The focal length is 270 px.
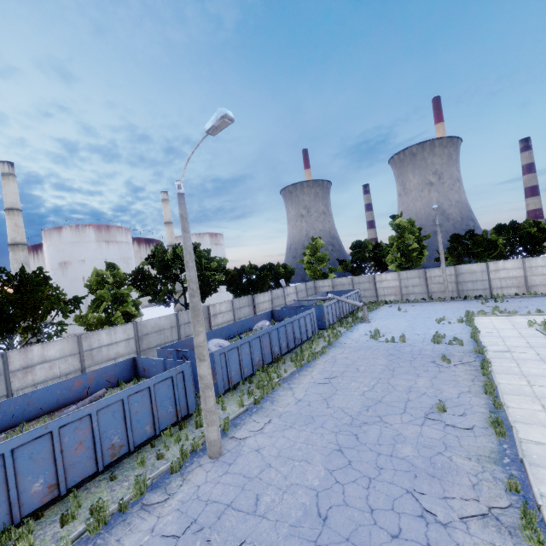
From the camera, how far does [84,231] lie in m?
43.0

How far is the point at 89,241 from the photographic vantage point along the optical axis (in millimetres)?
43188

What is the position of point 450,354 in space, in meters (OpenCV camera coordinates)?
(9.48, 4.34, 14.55)

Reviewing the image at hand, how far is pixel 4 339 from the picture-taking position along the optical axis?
1307cm

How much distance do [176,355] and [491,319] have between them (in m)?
22.4

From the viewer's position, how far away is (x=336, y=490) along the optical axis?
22.4 ft

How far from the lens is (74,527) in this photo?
267 inches

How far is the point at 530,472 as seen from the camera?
6449 millimetres

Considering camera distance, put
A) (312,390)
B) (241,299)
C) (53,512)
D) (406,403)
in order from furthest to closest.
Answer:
(241,299) → (312,390) → (406,403) → (53,512)

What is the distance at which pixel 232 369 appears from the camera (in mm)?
13891

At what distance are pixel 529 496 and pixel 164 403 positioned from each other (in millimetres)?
10855

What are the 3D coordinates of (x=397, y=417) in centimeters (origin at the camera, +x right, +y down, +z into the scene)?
(437, 509, 960)

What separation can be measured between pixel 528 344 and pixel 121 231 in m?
52.9

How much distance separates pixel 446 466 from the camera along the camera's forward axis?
23.1 feet

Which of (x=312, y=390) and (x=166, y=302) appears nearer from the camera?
(x=312, y=390)

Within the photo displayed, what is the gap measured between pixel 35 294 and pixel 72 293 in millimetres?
32995

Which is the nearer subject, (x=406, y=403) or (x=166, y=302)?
(x=406, y=403)

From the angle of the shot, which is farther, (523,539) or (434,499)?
(434,499)

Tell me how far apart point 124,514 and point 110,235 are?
1833 inches

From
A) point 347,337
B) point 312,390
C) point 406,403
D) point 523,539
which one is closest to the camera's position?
point 523,539

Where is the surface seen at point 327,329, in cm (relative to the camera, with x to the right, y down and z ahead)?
(460, 482, 2319)

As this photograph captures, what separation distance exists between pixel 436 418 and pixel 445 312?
61.2 feet

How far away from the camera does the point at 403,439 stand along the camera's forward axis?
839cm
